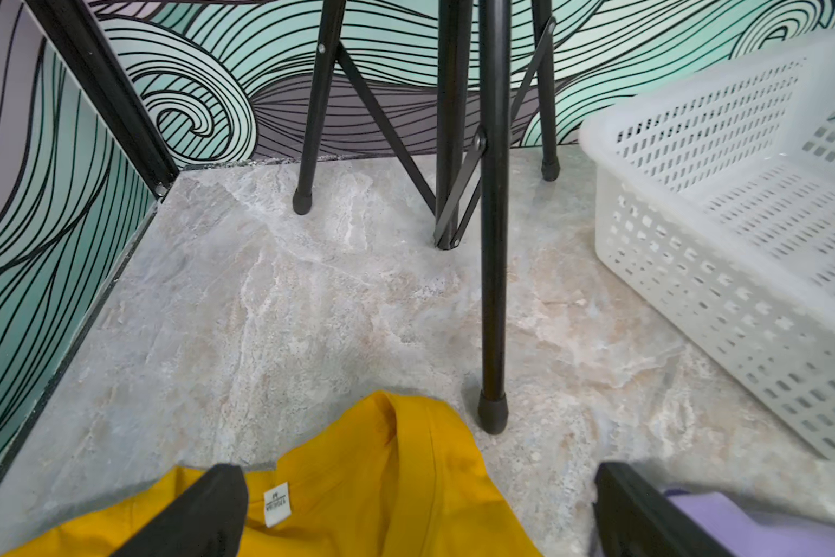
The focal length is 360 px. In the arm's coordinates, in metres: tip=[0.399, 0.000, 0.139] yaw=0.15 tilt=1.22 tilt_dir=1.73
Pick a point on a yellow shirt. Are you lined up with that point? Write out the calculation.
Yellow shirt: at (356, 506)
Spot straight below the gripper: (431, 541)
Gap right in the picture ≈ -0.038 m
Gap up in the picture ≈ 0.015 m
Picture right, in the arm's axes = (cos(yaw), sin(yaw)) = (cos(0.15), sin(0.15)) = (0.989, 0.149)
Picture up, in the arm's axes = (-sin(yaw), cos(yaw)) = (-0.149, 0.989)
Move = gap right × picture right + gap up × picture up = -0.038 × (0.989, 0.149) + 0.015 × (-0.149, 0.989) = (-0.040, 0.009) m
Target = tip + move = (0.399, 0.000) + (-0.040, 0.009) = (0.359, 0.009) m
Length of the move = √((-0.040)² + 0.009²) = 0.041 m
Lined up (within 0.02 m)? 0.041 ≥ 0.02, so no
